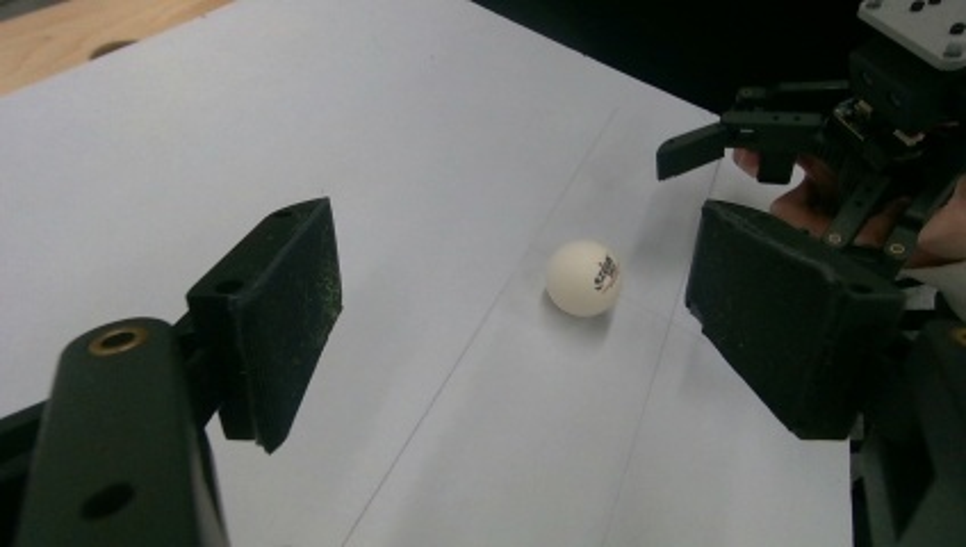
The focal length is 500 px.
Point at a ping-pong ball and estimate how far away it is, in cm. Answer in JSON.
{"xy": [584, 267], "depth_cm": 24.7}
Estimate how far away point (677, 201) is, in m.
0.357
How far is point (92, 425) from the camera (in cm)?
5.5
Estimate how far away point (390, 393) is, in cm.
22.4
